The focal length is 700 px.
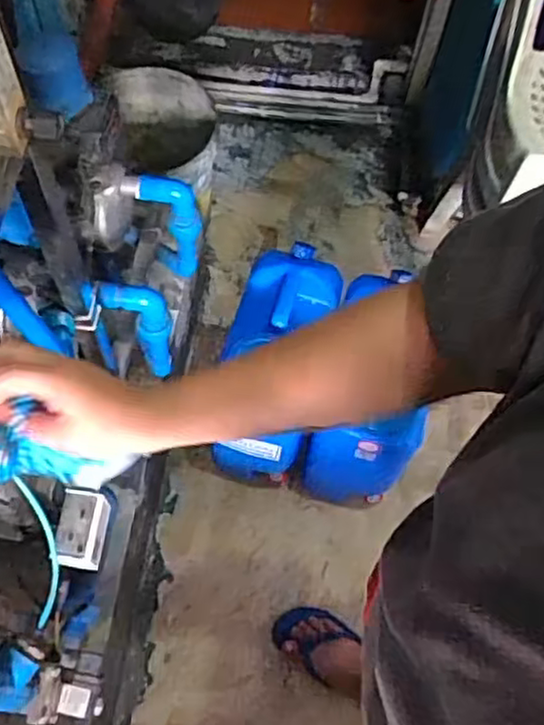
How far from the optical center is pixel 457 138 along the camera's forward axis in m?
1.578

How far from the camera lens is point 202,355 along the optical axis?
146.7cm

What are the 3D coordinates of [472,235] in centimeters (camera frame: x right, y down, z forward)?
(11.3, -7.3, 40.5)

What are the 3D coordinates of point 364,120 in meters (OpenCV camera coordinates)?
(0.222, -0.596, 1.730)

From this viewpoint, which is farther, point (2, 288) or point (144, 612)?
point (144, 612)

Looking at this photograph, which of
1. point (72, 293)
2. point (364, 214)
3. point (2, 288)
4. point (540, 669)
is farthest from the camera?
point (364, 214)

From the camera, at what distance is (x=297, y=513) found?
53.69 inches

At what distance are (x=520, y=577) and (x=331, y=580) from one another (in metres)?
1.091

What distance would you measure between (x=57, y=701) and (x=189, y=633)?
0.574 metres

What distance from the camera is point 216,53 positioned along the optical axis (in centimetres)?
172.8

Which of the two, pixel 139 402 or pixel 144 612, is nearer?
pixel 139 402

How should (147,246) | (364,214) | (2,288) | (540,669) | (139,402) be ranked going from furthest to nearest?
1. (364,214)
2. (147,246)
3. (2,288)
4. (139,402)
5. (540,669)

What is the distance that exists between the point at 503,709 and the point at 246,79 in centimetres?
168.7

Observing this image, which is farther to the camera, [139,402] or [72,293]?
[72,293]

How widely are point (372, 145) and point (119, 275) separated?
2.503 feet

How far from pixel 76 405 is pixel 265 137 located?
1.402 meters

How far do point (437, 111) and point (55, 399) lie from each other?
57.36 inches

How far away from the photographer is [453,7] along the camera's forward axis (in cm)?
150.6

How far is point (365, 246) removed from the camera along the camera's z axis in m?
1.660

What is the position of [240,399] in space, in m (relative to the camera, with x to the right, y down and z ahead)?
(-0.023, 0.026, 0.483)

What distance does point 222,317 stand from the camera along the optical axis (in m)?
1.507

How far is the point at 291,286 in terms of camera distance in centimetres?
114.7

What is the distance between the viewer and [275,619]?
1302mm
